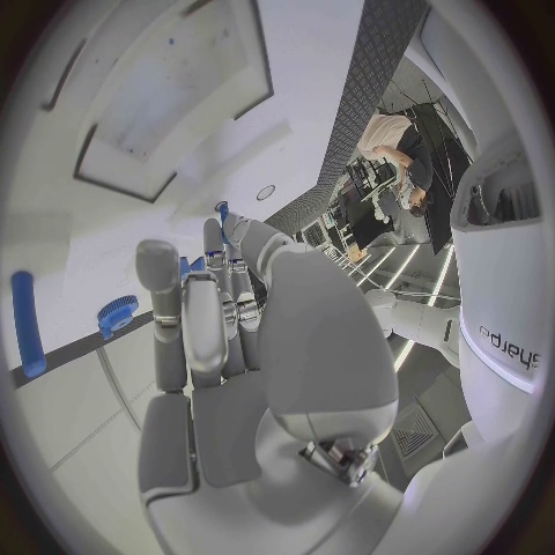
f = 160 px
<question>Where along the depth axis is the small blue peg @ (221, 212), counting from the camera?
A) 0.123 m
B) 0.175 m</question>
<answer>A) 0.123 m</answer>
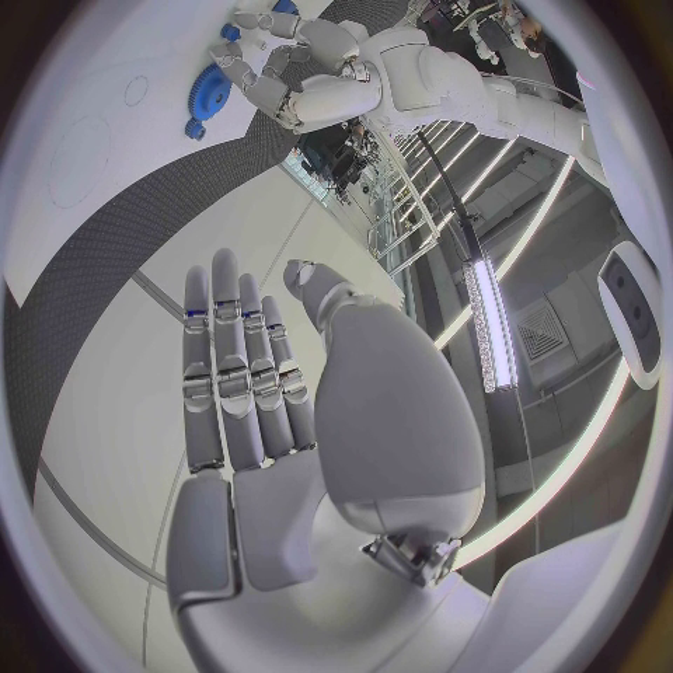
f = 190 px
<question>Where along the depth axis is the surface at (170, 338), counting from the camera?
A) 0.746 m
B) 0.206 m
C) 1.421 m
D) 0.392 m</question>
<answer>A) 0.746 m</answer>
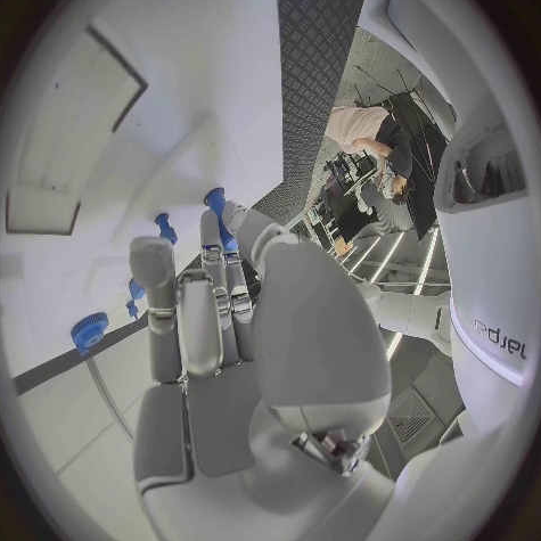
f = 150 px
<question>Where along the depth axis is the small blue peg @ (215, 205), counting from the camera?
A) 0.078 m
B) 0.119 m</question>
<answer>B) 0.119 m</answer>
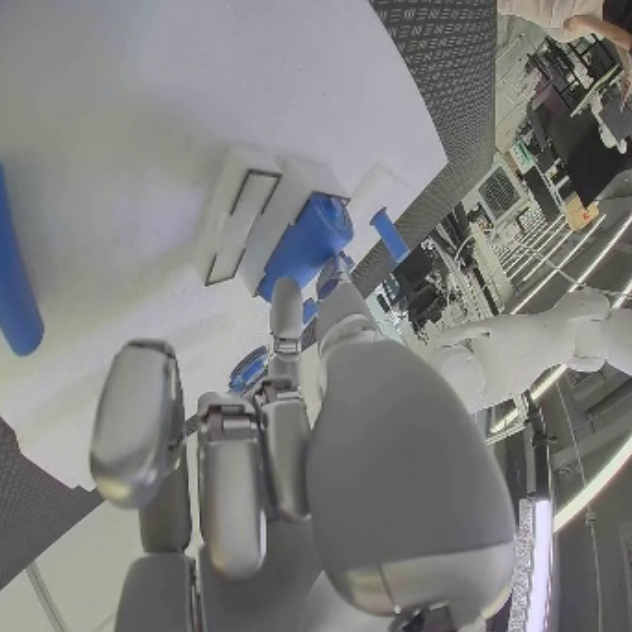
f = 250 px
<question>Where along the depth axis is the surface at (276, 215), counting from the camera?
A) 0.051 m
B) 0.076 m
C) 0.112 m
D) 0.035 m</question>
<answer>C) 0.112 m</answer>
